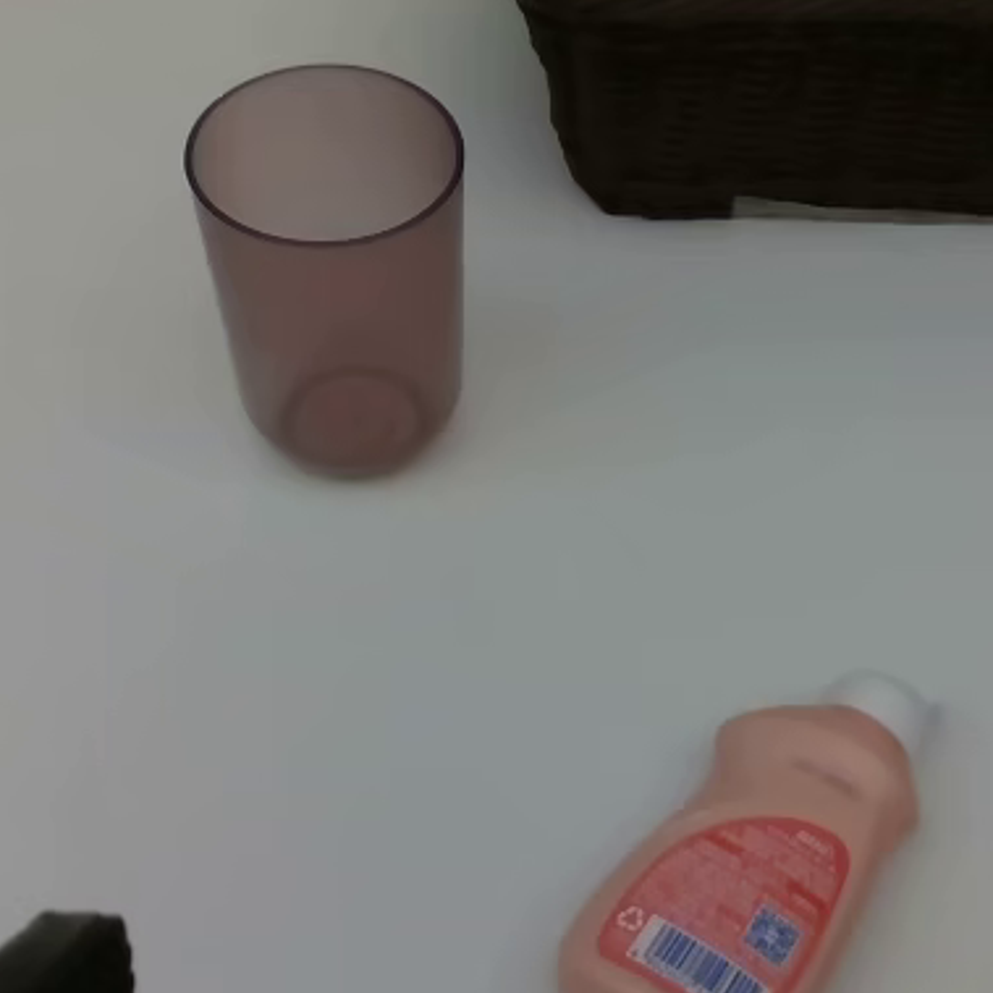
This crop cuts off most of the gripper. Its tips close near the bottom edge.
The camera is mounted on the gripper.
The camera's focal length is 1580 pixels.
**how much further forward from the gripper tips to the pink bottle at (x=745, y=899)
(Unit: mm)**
Approximately 201 mm.

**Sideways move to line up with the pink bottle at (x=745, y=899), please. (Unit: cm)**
Roughly 3.7 cm right.

